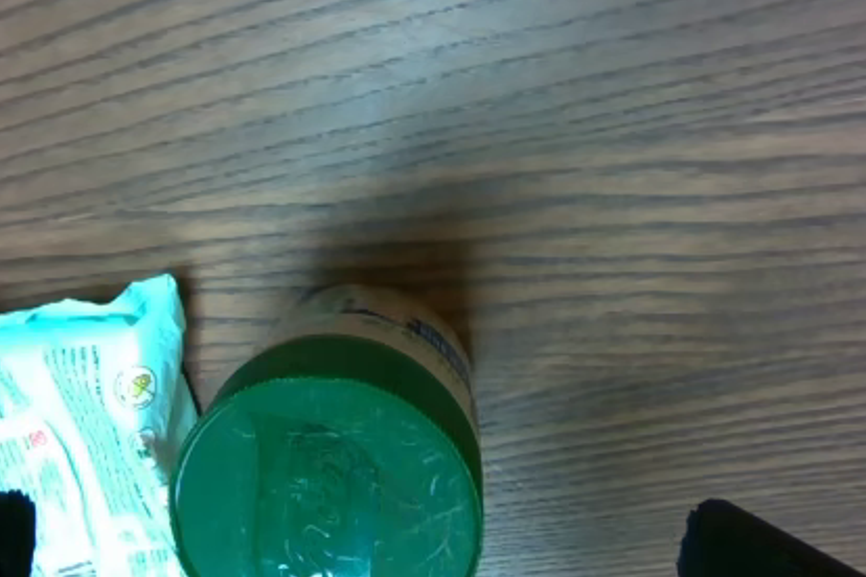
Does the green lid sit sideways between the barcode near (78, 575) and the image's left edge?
No.

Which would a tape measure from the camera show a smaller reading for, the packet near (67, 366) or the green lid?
The green lid.

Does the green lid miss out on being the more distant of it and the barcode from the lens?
Yes.

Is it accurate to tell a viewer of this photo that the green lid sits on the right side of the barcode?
Yes.

